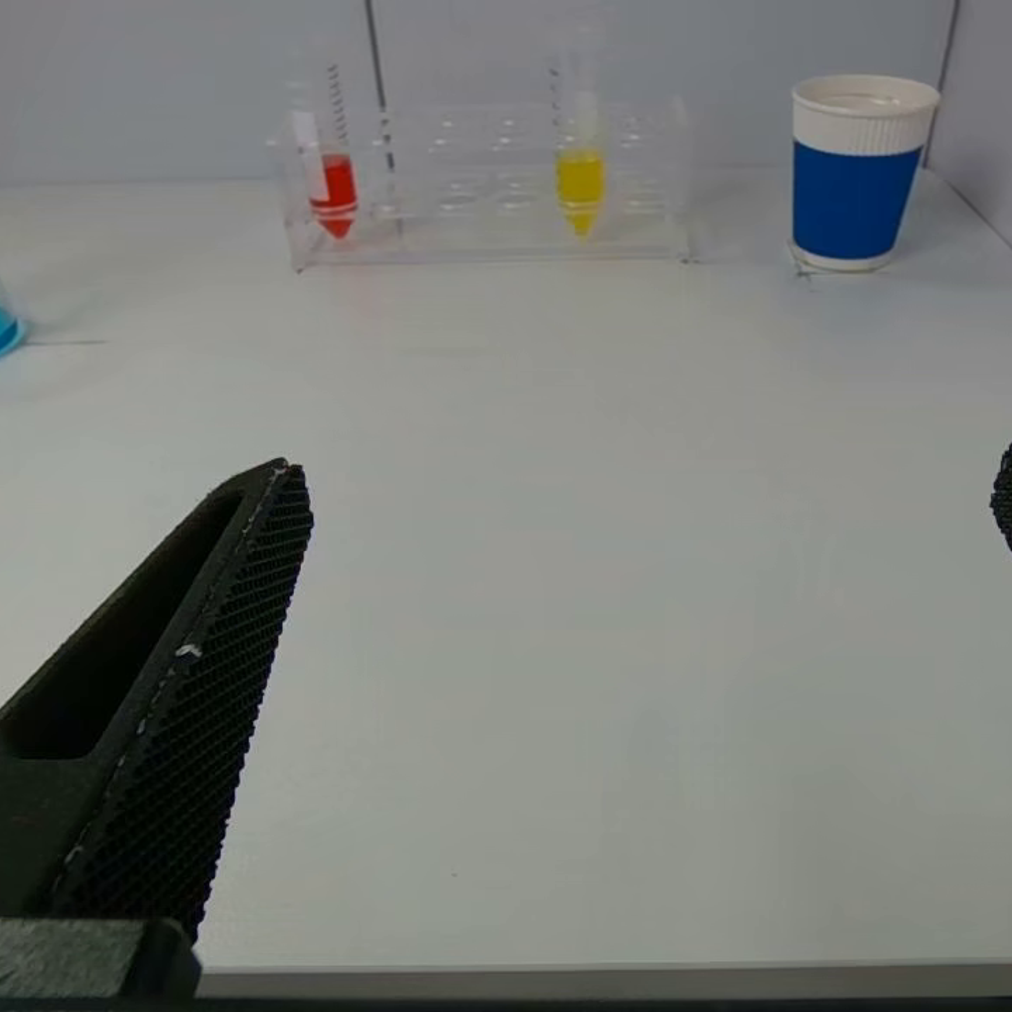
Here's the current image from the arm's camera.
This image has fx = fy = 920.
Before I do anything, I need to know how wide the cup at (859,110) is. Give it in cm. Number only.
6.4

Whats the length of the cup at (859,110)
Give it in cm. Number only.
11.1

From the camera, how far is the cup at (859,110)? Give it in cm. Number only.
46.6

